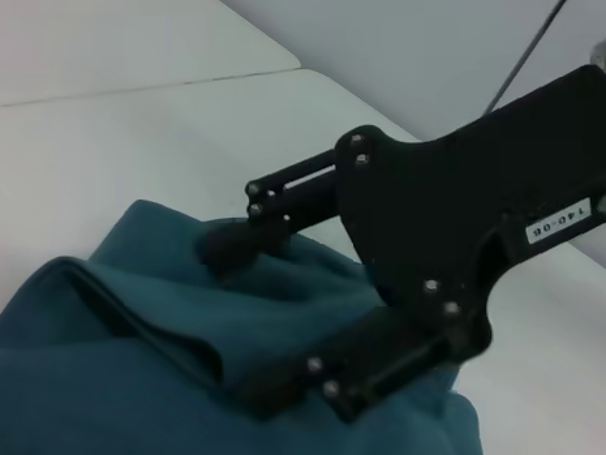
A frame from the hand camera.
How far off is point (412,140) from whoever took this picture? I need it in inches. 30.4 in
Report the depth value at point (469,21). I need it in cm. 73.0 cm
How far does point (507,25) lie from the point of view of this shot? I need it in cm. 71.4 cm
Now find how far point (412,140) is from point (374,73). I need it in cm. 8.0 cm
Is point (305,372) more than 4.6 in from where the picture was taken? yes
